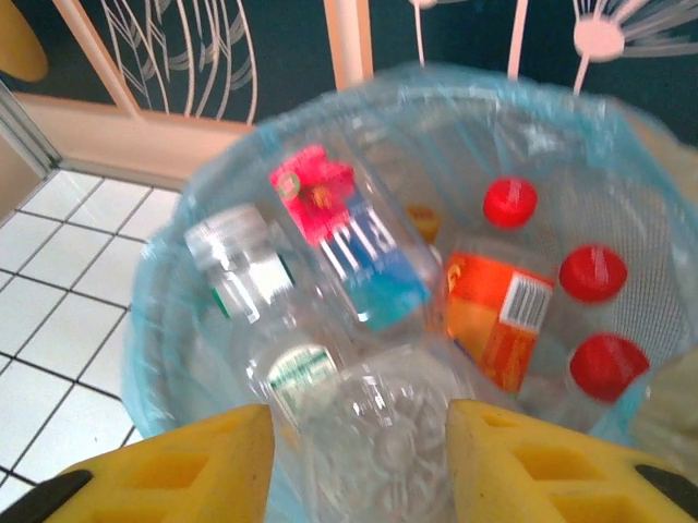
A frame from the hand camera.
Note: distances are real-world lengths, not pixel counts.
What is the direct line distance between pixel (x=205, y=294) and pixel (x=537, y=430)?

They're about 17.4 cm apart.

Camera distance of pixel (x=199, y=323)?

Close to 19.8 cm.

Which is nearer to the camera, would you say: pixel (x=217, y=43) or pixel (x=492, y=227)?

That would be pixel (x=492, y=227).

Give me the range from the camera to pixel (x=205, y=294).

About 21.2 cm.

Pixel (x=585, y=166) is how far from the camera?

The depth is 23.3 cm.

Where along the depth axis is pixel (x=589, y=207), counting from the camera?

Its depth is about 23.9 cm.

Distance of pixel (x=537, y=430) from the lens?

It's 7.4 cm away.

